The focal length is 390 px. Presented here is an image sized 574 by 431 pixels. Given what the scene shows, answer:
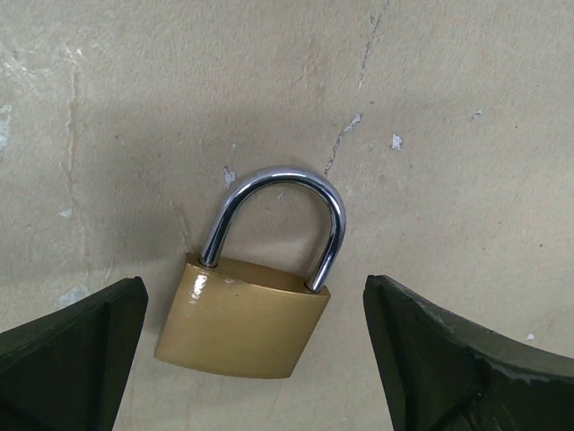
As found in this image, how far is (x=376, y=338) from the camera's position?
14.1 centimetres

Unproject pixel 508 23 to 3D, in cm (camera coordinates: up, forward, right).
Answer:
(7.5, 15.2, 8.6)

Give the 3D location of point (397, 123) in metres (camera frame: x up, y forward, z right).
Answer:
(0.038, 0.160, 0.045)

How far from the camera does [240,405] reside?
0.209m

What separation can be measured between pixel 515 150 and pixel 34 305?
0.730 feet

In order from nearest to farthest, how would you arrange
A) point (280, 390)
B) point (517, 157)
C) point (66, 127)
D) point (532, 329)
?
point (66, 127) < point (517, 157) < point (280, 390) < point (532, 329)

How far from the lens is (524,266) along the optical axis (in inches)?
8.28

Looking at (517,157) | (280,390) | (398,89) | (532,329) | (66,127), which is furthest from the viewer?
(532,329)

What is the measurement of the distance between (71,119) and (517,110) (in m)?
0.180

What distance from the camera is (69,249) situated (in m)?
0.152

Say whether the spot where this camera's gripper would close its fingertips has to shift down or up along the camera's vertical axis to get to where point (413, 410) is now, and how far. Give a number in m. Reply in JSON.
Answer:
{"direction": "down", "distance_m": 0.026}

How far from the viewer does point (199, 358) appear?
0.165 metres

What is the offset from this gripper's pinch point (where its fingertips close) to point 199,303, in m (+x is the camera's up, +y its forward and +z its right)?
(-0.009, 0.007, -0.024)

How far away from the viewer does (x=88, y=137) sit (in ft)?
0.446

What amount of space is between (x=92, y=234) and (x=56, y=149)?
0.036m

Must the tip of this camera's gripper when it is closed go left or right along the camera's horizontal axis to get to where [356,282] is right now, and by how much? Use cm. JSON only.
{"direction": "right", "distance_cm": 4.6}

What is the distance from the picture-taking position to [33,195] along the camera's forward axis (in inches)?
5.51

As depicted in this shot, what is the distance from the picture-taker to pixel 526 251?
206mm

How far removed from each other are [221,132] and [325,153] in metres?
0.043

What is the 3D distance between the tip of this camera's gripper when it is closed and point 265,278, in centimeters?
1.8

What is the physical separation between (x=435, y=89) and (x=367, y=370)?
15.2 cm

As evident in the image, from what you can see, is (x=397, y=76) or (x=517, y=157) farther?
(x=517, y=157)

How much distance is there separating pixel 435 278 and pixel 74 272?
170mm

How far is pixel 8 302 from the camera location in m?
0.155

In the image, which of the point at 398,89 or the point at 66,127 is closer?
the point at 66,127

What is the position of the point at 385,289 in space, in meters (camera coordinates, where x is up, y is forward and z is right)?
(-0.024, 0.128, 0.032)

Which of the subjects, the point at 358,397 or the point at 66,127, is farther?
the point at 358,397
